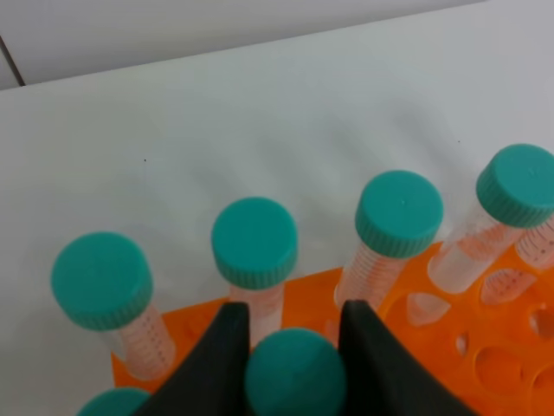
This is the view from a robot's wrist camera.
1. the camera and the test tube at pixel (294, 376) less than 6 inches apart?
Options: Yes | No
Yes
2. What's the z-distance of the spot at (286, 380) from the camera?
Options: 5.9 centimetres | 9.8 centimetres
9.8 centimetres
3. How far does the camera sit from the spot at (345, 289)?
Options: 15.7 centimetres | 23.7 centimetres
15.7 centimetres
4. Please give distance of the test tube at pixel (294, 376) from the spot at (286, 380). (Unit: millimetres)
2 millimetres
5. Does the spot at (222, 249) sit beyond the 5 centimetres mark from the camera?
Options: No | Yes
Yes
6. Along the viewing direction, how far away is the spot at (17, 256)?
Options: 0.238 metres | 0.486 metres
0.238 metres
